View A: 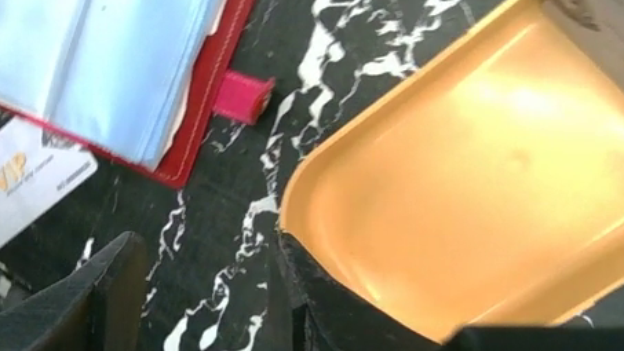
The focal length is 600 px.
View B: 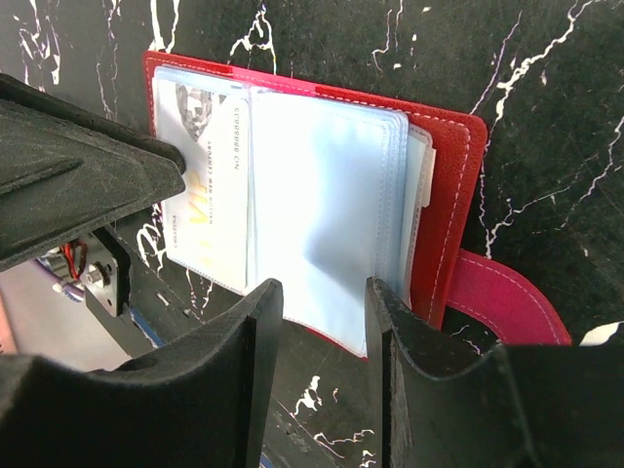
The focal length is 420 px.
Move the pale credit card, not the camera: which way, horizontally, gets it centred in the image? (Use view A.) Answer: right
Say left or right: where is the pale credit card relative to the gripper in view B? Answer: left
